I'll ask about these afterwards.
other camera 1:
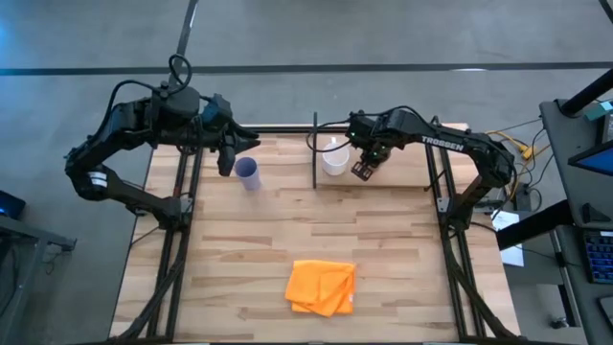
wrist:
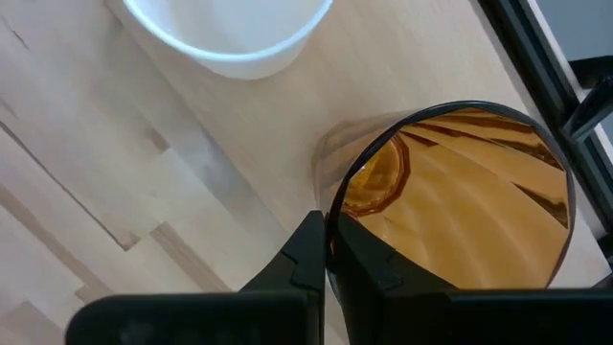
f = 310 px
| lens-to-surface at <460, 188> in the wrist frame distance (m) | 0.144 |
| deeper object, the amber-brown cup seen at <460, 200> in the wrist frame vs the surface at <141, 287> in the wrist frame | surface at <141, 287> in the wrist frame |
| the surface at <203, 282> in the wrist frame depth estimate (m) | 0.272 |
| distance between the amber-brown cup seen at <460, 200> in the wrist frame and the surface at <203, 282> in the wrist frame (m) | 0.222 |
